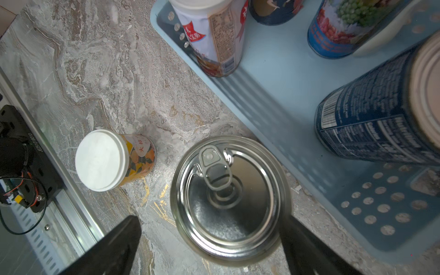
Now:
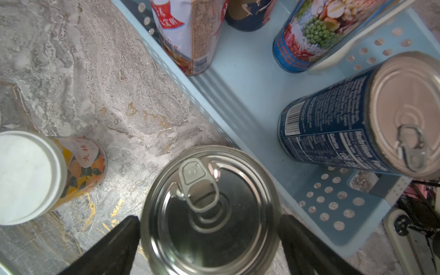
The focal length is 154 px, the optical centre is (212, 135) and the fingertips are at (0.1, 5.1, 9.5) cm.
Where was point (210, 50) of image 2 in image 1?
[236, 51]
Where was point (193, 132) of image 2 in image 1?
[224, 128]
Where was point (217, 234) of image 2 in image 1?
[230, 212]
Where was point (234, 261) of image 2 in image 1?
[245, 236]
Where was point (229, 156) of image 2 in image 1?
[242, 144]
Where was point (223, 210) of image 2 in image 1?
[236, 192]
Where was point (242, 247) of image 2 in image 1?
[253, 226]
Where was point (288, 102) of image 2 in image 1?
[328, 92]
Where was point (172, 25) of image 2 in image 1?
[197, 38]
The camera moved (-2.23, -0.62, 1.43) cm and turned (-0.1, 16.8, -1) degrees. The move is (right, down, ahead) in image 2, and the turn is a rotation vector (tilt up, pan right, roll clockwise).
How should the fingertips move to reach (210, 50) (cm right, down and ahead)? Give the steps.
In image 1: (236, 51)
Lens distortion: small
Without the rotation = (236, 51) rotated by (0.1, -16.8, 1) degrees = (192, 51)
Shift in x = 192 - 210 = -18 px
Pixels from centre = 192 - 212 = -20 px
Depth = (focal length · move right - pixels from centre · move ahead) / shift = (154 · (-2.23) - (-20) · 1.43) / (-18) = (-343.42 - (-28.6)) / (-18) = -314.82 / (-18) = 17.5 cm
Right of the camera ≈ -0.1 cm
Down from the camera ≈ -9.1 cm
Offset = (right, down, depth) - fingertips = (-0.1, -9.1, 17.5) - (0.1, 5.1, 9.5) = (-0.2, -14.2, 8.0) cm
Between the fingers? no
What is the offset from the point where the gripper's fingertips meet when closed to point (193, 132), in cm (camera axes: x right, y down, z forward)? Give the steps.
In image 1: (224, 128)
Lens distortion: small
Without the rotation = (224, 128) rotated by (0.1, -16.8, 1) degrees = (178, 127)
Shift in x = 178 - 193 = -15 px
Pixels from centre = 178 - 212 = -34 px
Depth = (focal length · move right - pixels from centre · move ahead) / shift = (154 · (-2.23) - (-34) · 1.43) / (-15) = (-343.42 - (-48.62)) / (-15) = -294.8 / (-15) = 19.7 cm
Right of the camera = (x - centre x) · depth / focal length = (193 - 212) · 19.7 / 154 = -2.4 cm
Down from the camera = (y - centre y) · depth / focal length = (132 - 135) · 19.7 / 154 = -0.4 cm
Offset = (right, down, depth) - fingertips = (-2.4, -0.4, 19.7) - (0.1, 5.1, 9.5) = (-2.5, -5.5, 10.2) cm
Between the fingers? no
